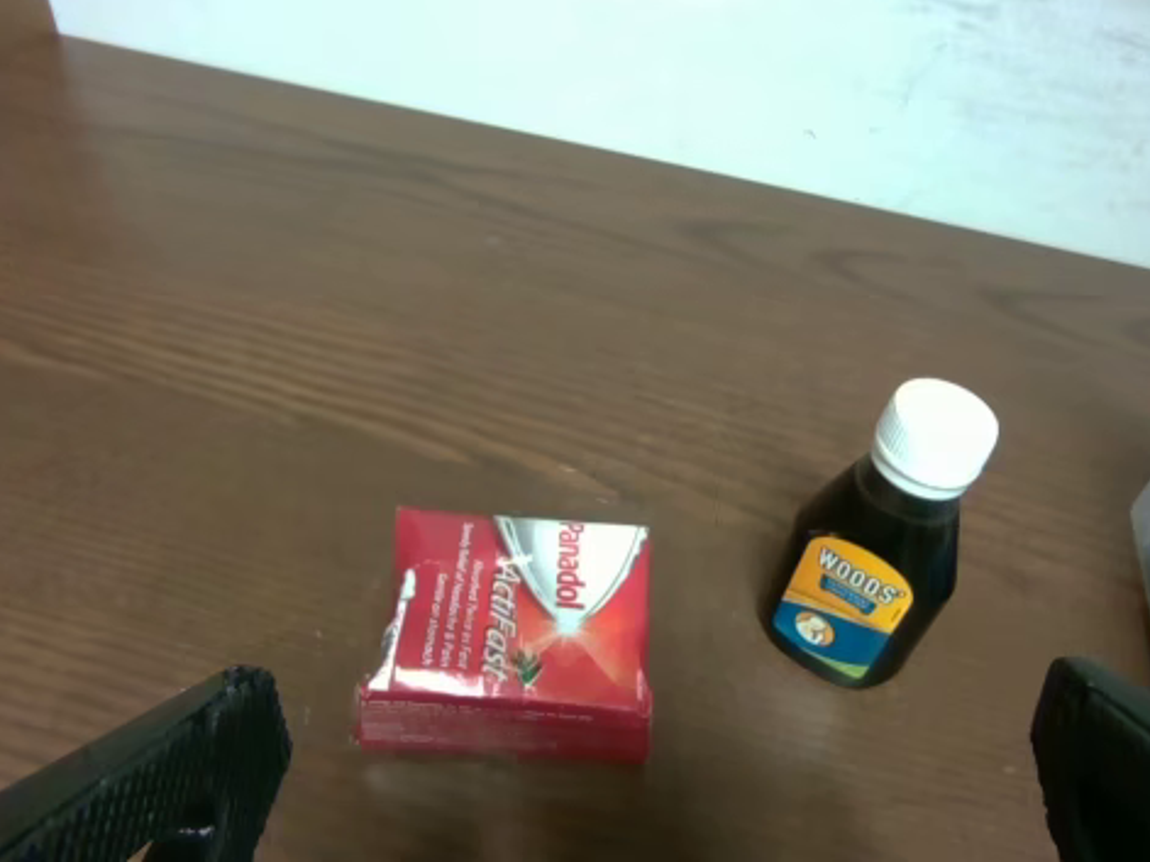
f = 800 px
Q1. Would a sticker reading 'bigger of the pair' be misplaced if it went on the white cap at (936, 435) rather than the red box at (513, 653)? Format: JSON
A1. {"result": "yes"}

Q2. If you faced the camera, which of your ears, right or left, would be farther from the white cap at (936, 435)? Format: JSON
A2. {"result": "right"}

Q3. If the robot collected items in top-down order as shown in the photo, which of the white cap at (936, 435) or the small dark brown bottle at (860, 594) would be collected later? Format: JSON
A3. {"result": "the small dark brown bottle"}

